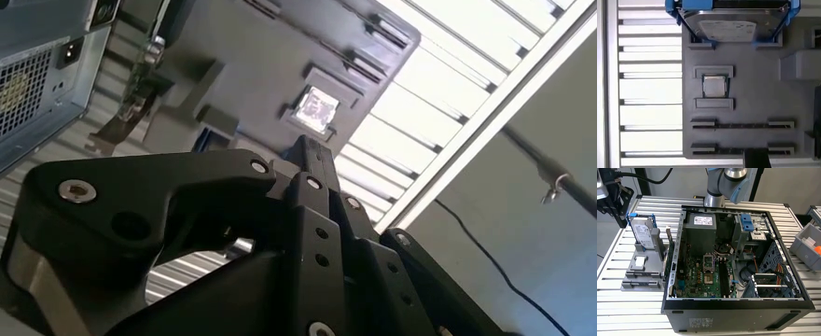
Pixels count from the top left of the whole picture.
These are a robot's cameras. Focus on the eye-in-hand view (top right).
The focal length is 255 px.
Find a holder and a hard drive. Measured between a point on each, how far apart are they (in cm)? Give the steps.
Holder: at (753, 97), depth: about 37.1 cm
Hard drive: at (728, 24), depth: about 26.2 cm
Offset across the image: about 8.9 cm
Depth offset = 37.1 - 26.2 = 10.9 cm
Total distance = sqrt(offset across the image^2 + depth offset^2) = sqrt(8.9^2 + 10.9^2) = 14.1 cm
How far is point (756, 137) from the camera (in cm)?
37.1
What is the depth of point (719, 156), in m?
0.369
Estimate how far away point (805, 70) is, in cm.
23.5
